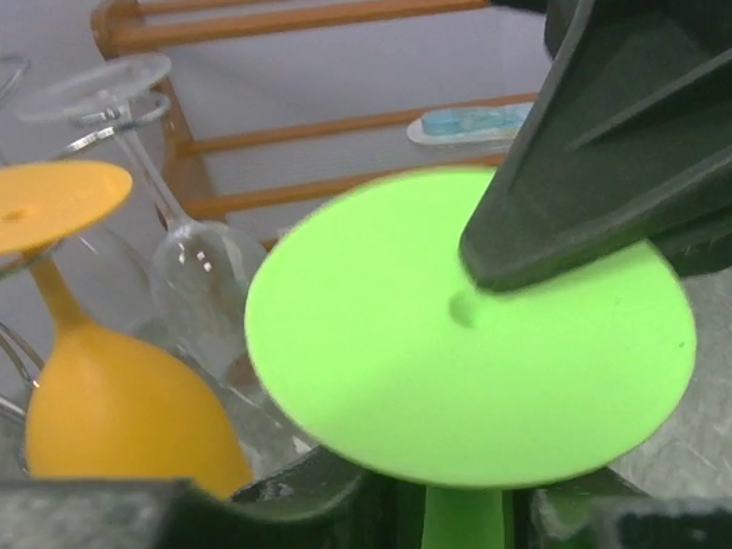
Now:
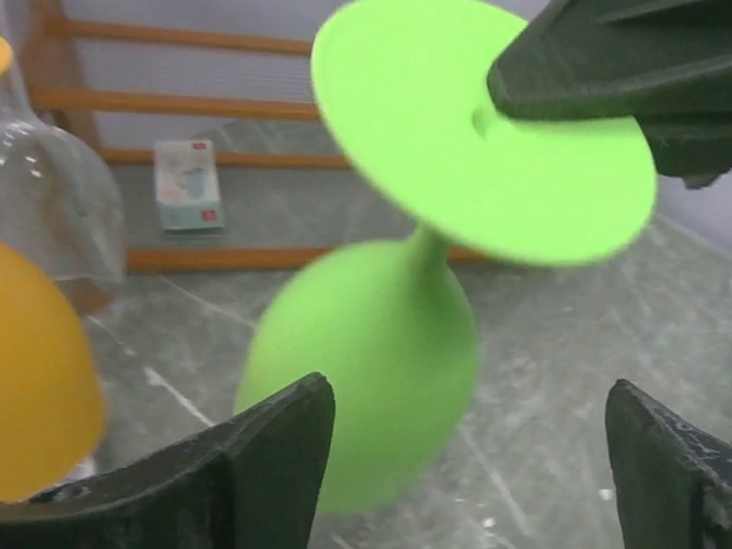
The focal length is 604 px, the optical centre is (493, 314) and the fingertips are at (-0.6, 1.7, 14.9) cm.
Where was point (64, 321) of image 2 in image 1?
[213, 410]
